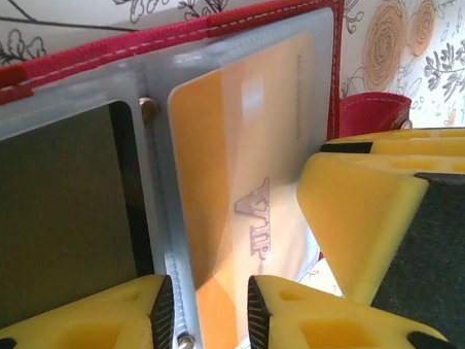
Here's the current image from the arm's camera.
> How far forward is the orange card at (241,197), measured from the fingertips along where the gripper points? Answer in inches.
0.6 in
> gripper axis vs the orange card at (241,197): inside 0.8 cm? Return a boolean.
False
